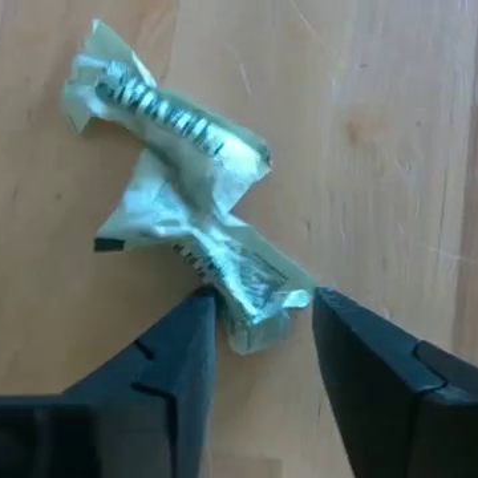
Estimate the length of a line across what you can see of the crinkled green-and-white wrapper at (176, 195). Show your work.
Physical size ≈ 3.6 cm
Endpoints: (140, 246), (230, 122)
Size in the image = √((230 − 140)² + (246 − 122)²) = 153 px
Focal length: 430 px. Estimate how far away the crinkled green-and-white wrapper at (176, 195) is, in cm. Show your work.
Depth = focal length × physical size / size in the image = 430 × 3.6 / 153 = 10.1 cm
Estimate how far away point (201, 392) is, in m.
0.083
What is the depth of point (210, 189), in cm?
9.7
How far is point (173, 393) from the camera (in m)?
0.060
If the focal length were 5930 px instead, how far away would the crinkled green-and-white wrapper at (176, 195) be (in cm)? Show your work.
Depth = focal length × physical size / size in the image = 5930 × 3.6 / 153 = 139.5 cm
